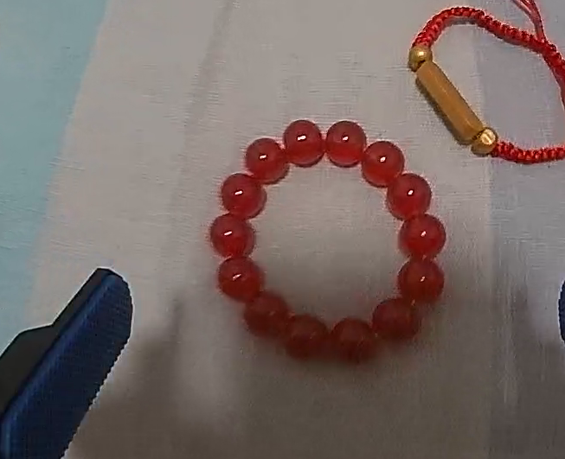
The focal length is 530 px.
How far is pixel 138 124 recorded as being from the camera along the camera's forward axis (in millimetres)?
183

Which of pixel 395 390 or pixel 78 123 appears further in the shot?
pixel 78 123

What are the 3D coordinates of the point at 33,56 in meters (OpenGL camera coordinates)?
(-0.106, 0.067, -0.197)

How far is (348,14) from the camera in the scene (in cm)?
18.4

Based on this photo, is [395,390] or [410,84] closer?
[395,390]

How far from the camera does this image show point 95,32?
19.7cm

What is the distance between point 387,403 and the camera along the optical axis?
15.1cm

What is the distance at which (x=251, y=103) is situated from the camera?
0.589ft

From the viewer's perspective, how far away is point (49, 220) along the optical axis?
0.582 feet

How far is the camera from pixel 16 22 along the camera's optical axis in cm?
20.4

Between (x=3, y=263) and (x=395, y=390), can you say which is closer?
(x=395, y=390)

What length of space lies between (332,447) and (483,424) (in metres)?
0.04

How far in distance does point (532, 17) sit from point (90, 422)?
0.697ft

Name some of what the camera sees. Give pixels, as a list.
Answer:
- red bead bracelet [329,241]

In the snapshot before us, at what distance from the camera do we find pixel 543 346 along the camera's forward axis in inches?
5.84

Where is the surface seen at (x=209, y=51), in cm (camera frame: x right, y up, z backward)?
(-2.8, 6.4, -18.7)

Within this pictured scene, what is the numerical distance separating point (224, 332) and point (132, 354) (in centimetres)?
3.1

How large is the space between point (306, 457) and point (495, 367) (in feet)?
0.20
